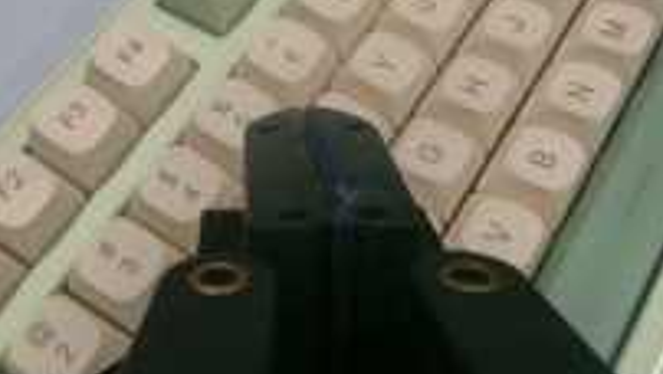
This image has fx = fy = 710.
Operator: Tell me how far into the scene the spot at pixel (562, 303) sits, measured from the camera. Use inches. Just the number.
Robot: 5.2
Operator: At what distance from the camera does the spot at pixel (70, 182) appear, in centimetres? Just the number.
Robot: 14.1
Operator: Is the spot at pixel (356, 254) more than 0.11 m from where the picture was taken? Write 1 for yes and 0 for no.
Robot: 0
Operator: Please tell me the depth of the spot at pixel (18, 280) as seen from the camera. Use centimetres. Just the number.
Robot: 13.2
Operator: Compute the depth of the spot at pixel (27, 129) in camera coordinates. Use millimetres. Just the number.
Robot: 142
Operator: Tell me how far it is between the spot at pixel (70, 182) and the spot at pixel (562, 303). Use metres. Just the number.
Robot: 0.098
